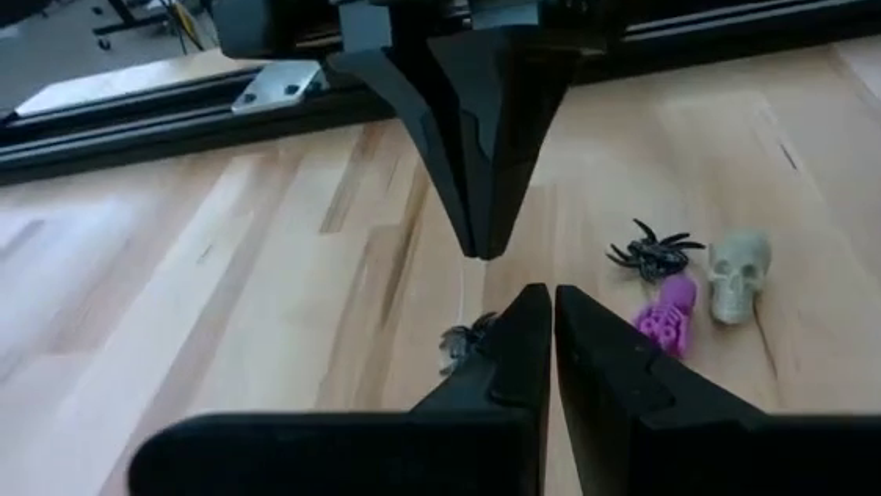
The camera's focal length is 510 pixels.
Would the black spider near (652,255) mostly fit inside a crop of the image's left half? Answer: No.
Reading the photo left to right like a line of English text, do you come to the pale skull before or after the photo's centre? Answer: After.
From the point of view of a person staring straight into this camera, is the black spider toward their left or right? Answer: Left.
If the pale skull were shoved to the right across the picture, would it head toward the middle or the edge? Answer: The edge.
